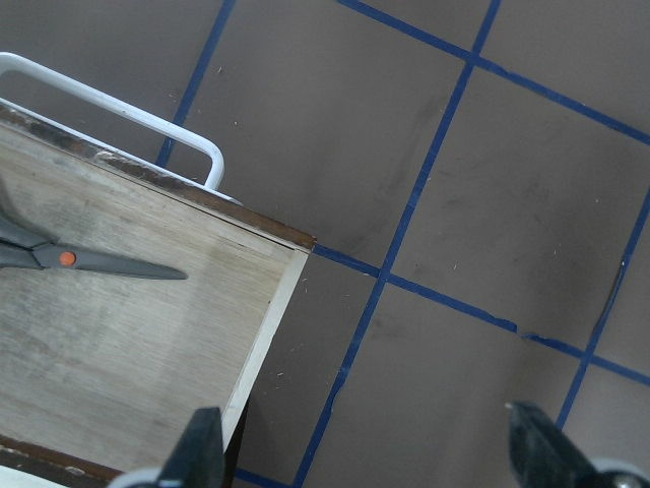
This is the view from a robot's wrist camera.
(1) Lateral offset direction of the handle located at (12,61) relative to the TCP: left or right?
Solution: Left
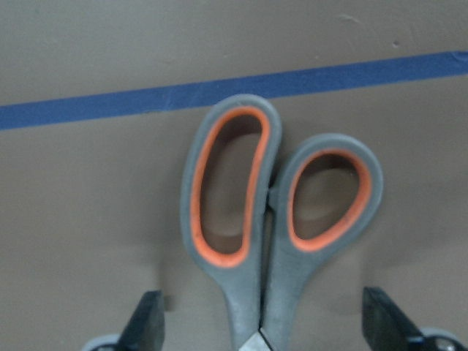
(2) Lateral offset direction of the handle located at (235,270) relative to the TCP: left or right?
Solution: Left
